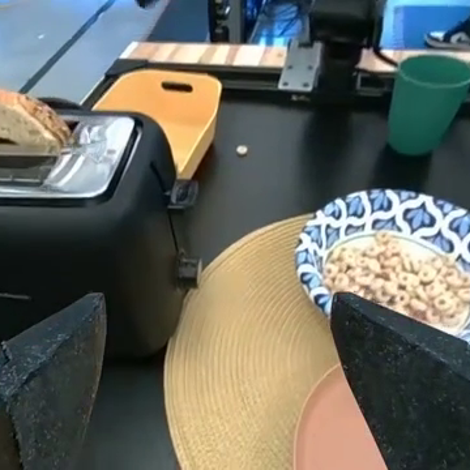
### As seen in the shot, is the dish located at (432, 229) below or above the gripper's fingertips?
The dish located at (432, 229) appears above the gripper's fingertips in the shot.

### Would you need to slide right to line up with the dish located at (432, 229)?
Yes.

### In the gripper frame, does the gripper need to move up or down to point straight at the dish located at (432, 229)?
You'd move down.

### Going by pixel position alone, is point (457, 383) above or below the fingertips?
In the photo, point (457, 383) is below the fingertips.

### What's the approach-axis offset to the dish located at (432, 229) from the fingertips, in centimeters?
Close to 30 centimeters.

